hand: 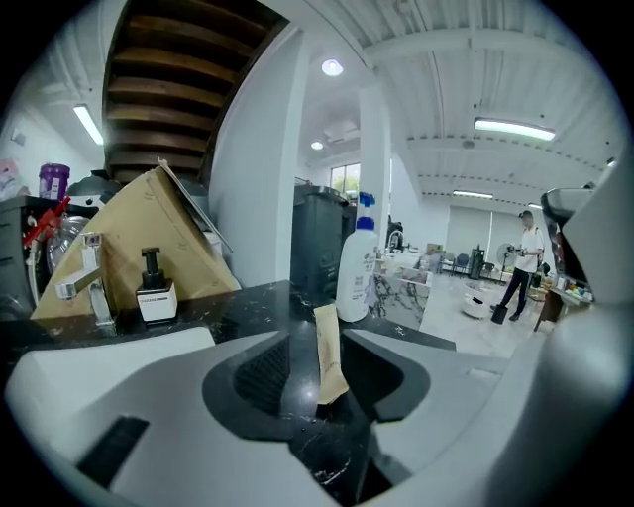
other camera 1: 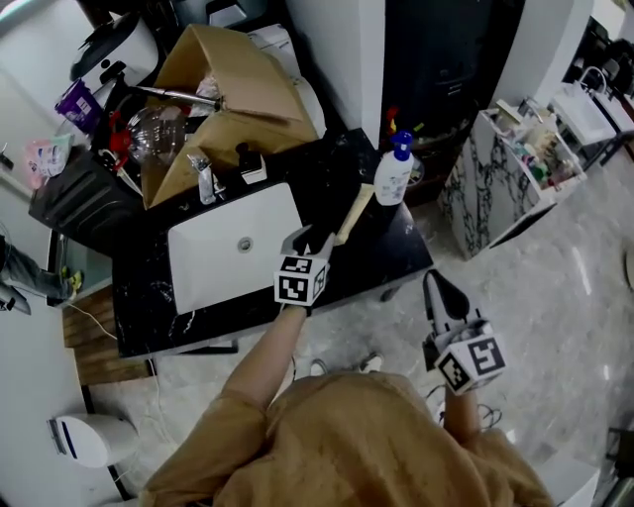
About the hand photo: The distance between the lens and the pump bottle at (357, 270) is 10.7 in.
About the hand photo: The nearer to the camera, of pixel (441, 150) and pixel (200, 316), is pixel (200, 316).
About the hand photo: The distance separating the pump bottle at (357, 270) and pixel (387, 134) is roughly 61.2 in.
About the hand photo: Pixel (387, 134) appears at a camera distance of 43.6 in.
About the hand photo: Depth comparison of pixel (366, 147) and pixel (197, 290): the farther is pixel (366, 147).
